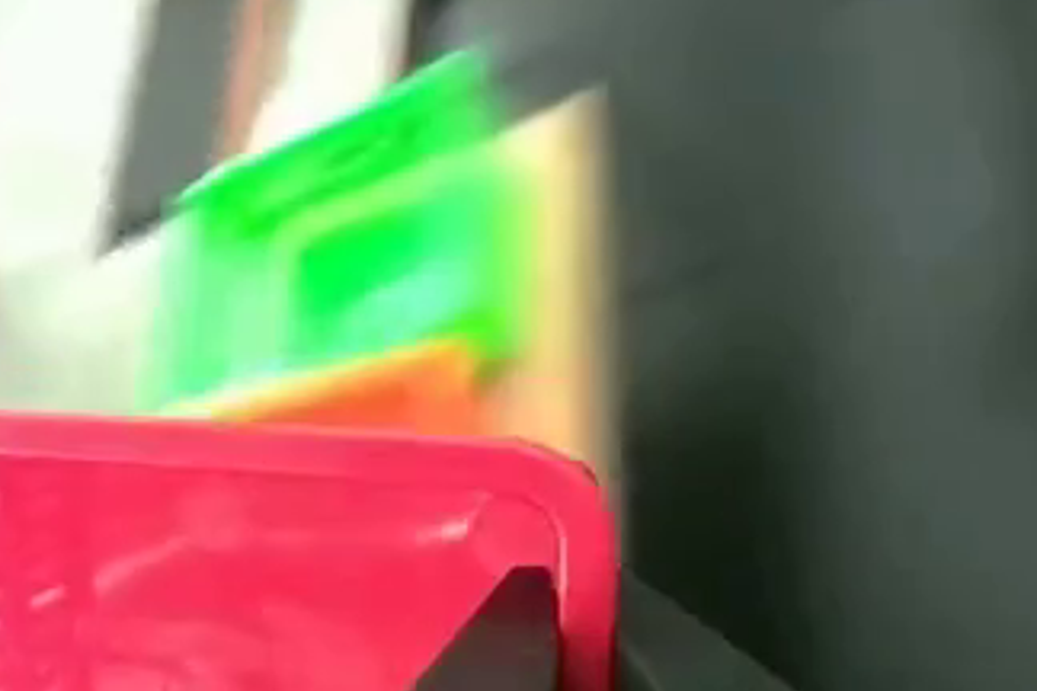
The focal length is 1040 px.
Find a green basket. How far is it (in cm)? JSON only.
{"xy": [344, 260], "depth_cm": 45.8}
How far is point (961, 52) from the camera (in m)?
0.50
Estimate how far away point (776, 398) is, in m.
0.50
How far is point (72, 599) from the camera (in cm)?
18.2
